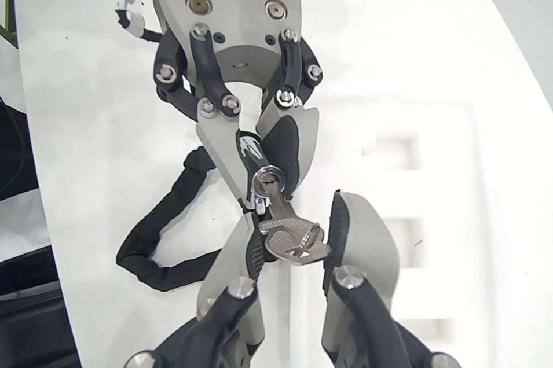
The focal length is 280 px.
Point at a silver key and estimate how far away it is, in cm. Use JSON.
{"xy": [295, 240], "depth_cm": 10.8}
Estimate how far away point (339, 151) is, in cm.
27.2
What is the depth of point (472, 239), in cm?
26.6
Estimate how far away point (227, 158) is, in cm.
13.9
